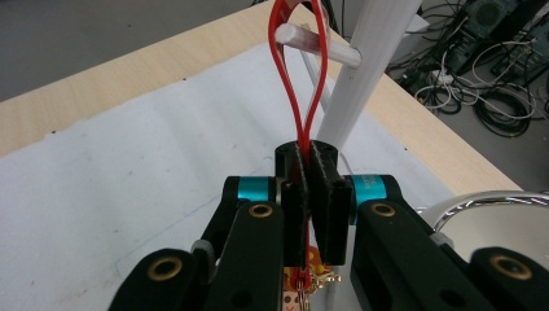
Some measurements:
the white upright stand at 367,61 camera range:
0.126 m
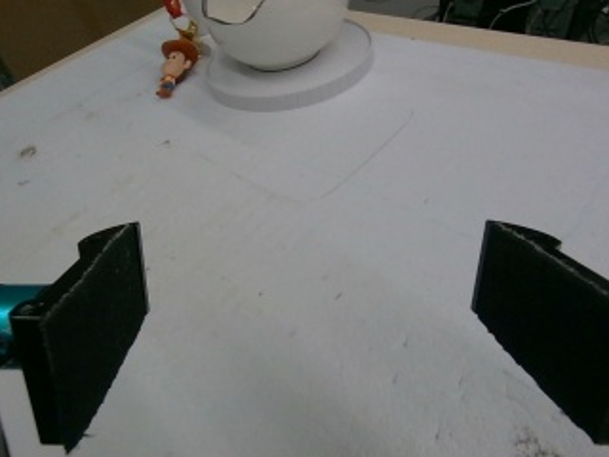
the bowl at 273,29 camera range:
0.334 m
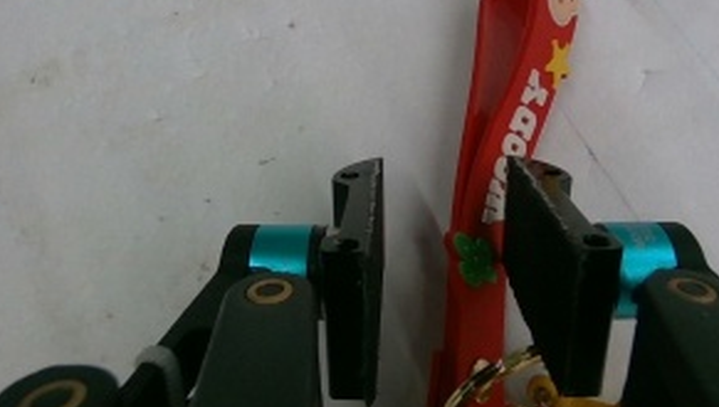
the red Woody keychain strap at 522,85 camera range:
0.104 m
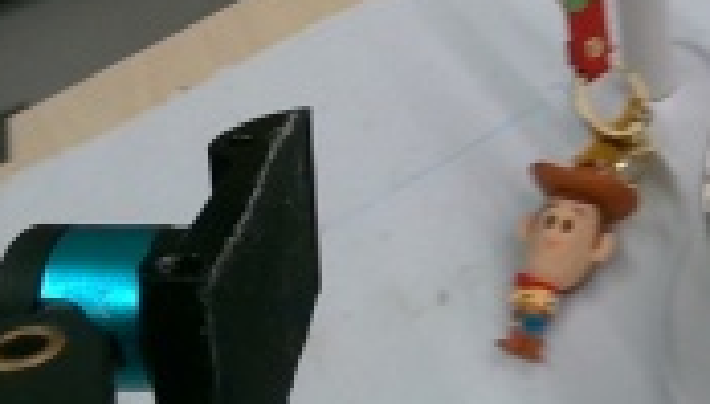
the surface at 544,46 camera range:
0.406 m
